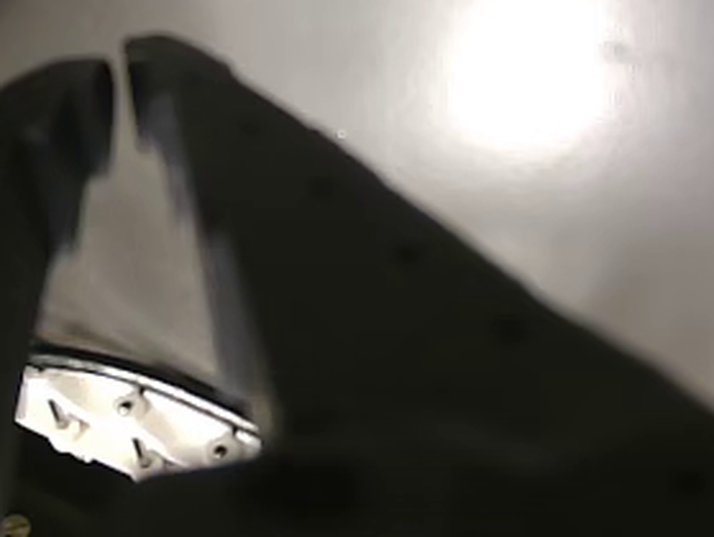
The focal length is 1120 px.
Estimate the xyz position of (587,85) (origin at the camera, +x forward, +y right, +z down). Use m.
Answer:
(0.141, 0.031, -0.023)

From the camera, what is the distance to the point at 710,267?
154 millimetres

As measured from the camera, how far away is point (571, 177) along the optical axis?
15.4 centimetres

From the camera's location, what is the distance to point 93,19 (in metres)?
0.173

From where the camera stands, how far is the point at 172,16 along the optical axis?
165 millimetres

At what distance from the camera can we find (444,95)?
0.502 ft

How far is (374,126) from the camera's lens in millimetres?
163

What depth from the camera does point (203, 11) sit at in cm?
16.1

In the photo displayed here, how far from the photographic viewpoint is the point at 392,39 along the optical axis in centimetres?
15.0

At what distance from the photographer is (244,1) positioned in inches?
6.14
